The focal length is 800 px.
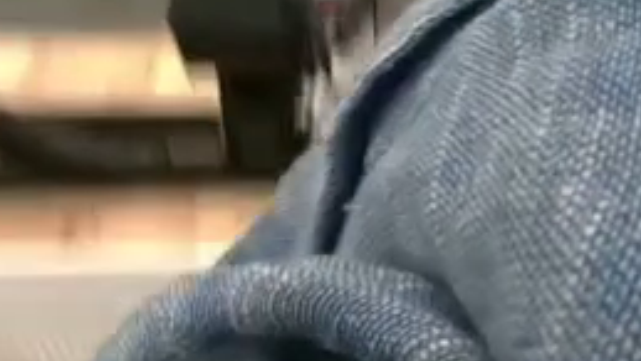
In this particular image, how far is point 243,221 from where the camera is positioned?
56.5 centimetres

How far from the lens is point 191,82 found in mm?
679

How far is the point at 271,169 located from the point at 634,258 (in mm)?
515

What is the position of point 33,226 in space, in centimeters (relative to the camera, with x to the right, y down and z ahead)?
(-18.3, 3.2, 56.9)

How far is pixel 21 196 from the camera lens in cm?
59.0

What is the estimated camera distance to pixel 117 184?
23.21 inches

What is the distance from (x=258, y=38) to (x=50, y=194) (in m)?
0.195

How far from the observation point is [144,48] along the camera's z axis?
0.721 m

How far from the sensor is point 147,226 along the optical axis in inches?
22.21

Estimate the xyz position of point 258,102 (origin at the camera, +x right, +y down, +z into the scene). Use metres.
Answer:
(-0.037, -0.050, 0.554)

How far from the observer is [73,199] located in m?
0.588

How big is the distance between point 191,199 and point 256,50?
0.414 ft

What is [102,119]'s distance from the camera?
2.053ft

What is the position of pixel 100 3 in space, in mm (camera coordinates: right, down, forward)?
(-523, -427, 2172)

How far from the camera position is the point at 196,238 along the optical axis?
21.81 inches
